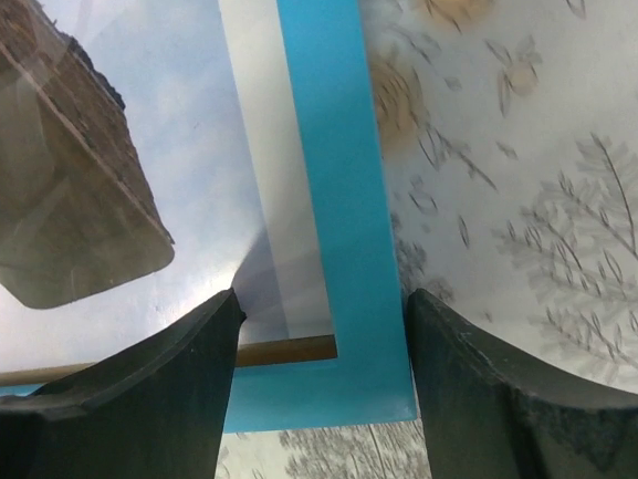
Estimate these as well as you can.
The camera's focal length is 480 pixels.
Query: depth of the surface at x=524, y=167
Result: Close to 13.7 centimetres.
Query: how far apart the surface at x=524, y=167 and the surface at x=377, y=87
Result: That's roughly 4.8 centimetres.
Query: Distance, the surface at x=115, y=250 to the surface at x=42, y=13?
Result: Just about 7.6 centimetres.
Query: Guess how far the surface at x=42, y=13 is from the lens.
Result: 14.5 centimetres from the camera.
Query: So how far away from us is the surface at x=125, y=124 in this picture?
Result: That's 15.1 centimetres.
Query: Where along the depth axis is the surface at x=547, y=23, counting from the camera?
Result: Around 12.8 centimetres.
Query: Give the depth of the surface at x=41, y=94 relative to the camera.
Result: Maybe 15.1 centimetres.
